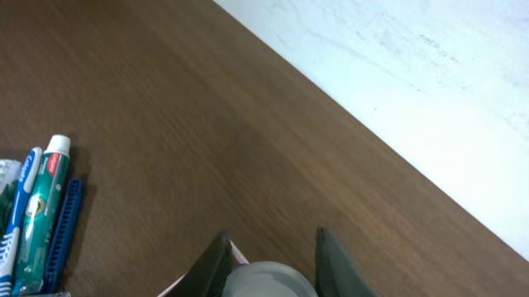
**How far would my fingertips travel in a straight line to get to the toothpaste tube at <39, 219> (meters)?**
0.236 m, roughly.

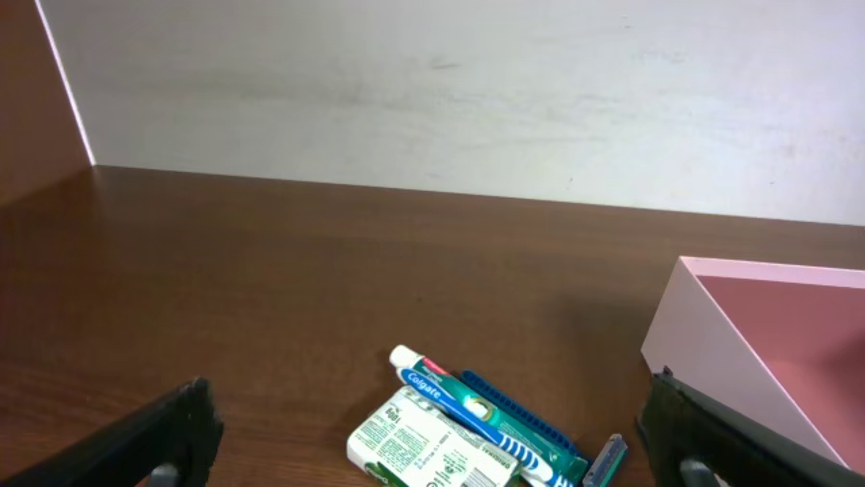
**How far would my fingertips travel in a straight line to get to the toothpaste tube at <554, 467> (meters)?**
0.200 m, roughly.

